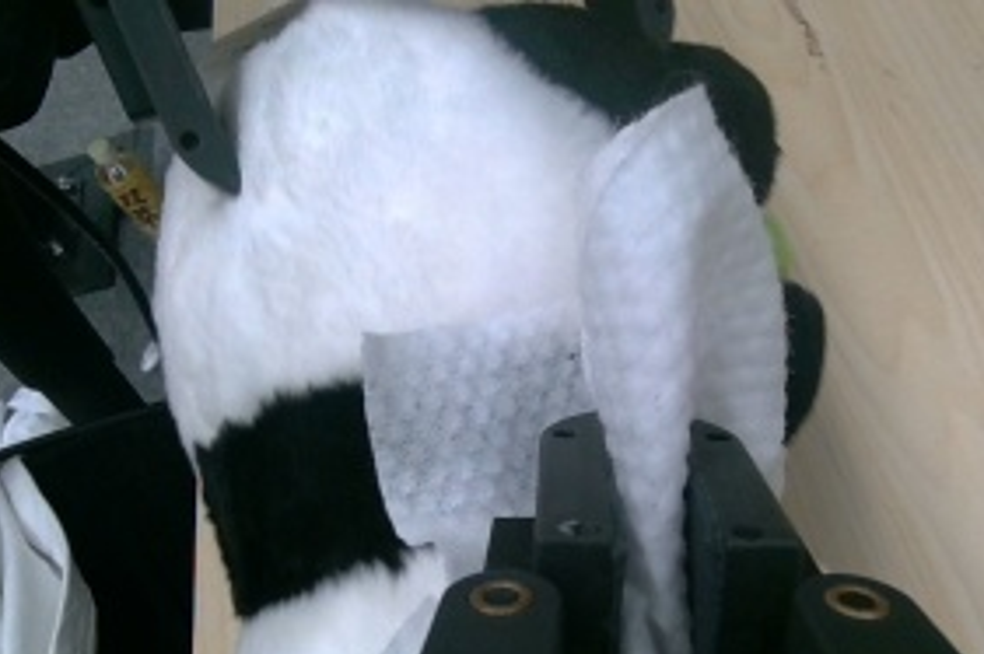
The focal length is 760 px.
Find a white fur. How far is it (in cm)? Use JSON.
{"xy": [393, 229], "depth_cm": 13.4}
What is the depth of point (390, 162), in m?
0.134
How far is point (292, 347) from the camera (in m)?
0.135
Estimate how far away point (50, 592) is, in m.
0.325
